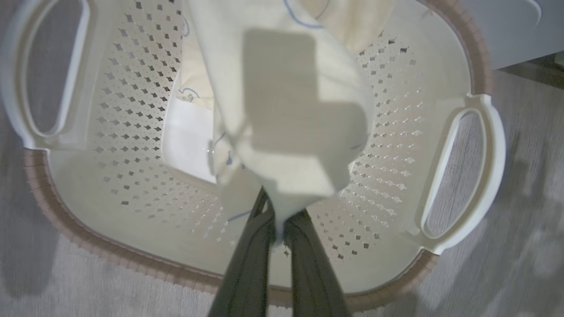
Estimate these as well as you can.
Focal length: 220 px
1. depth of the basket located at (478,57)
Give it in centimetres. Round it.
13 cm
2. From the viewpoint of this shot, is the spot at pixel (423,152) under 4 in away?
Nope
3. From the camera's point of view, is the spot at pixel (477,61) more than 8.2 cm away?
Yep
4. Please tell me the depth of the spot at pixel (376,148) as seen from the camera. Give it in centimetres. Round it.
20 cm
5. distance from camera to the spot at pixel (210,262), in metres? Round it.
0.16 m
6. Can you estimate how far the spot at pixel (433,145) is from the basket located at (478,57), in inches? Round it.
2 in
